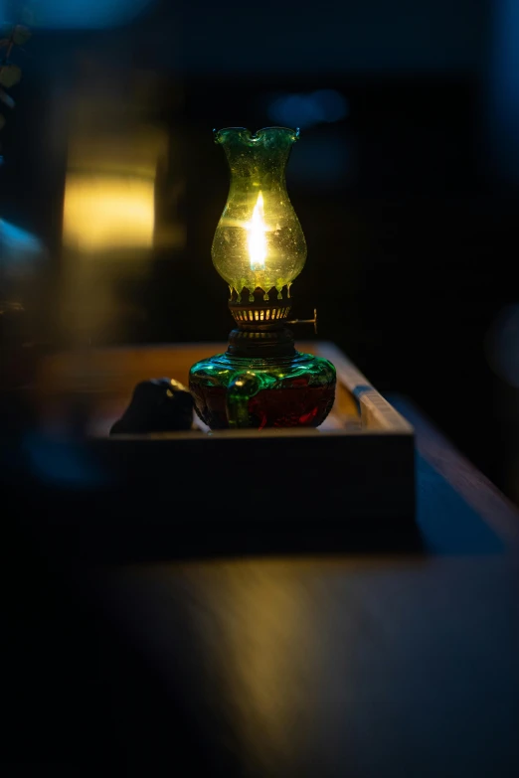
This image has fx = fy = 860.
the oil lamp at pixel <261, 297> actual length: 213 mm.
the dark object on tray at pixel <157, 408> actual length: 60 mm.
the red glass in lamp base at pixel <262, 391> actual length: 99 mm.
